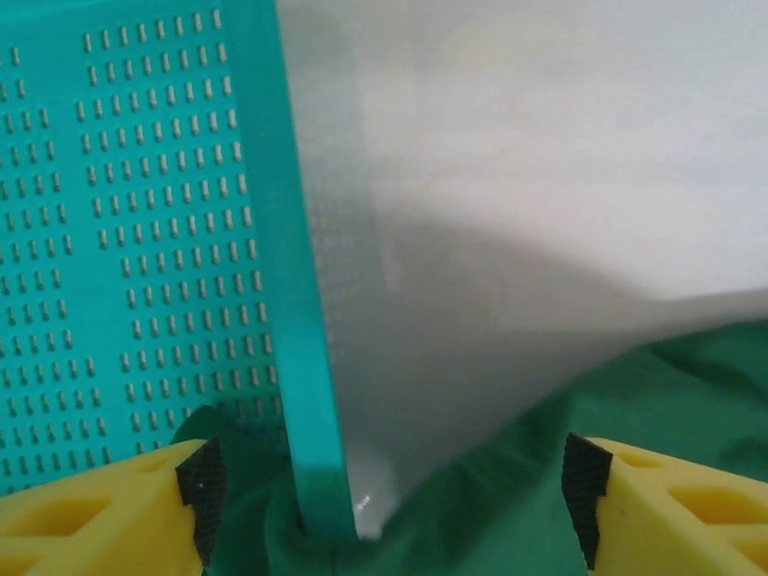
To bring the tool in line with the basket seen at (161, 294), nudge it left.
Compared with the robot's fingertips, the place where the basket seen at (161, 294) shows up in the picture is higher.
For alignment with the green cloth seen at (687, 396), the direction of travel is right.
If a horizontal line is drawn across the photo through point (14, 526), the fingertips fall above it.
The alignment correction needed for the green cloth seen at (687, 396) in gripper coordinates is 12.0 centimeters right and 5.0 centimeters down.
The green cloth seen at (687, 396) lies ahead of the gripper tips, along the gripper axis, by 8.3 centimeters.
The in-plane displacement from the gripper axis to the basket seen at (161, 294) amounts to 11.1 centimeters left and 3.0 centimeters down.
